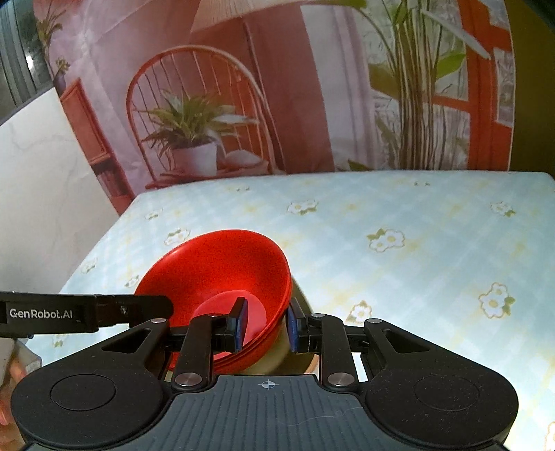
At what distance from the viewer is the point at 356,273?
0.267m

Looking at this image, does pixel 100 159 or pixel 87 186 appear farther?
pixel 87 186

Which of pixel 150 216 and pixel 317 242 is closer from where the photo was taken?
pixel 317 242

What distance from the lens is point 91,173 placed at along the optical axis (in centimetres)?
90.3

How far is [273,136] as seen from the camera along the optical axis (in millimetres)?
531

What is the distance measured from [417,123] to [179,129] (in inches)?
21.21

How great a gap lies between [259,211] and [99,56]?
65.3 centimetres

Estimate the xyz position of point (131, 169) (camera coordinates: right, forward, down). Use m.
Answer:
(-0.446, 0.739, -0.238)

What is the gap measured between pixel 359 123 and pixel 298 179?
16.9cm

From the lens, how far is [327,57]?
36.8cm

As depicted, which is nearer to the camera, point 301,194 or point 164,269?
point 164,269

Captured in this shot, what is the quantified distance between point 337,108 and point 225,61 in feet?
0.807

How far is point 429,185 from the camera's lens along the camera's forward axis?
34.9cm

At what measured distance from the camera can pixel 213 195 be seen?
1.617 ft

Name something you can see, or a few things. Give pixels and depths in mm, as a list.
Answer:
- red bowls (222,271): 200 mm

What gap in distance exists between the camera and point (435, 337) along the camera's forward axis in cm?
18.5

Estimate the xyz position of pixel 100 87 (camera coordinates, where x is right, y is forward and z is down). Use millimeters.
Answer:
(-490, 536, -454)

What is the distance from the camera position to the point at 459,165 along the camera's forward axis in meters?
0.390
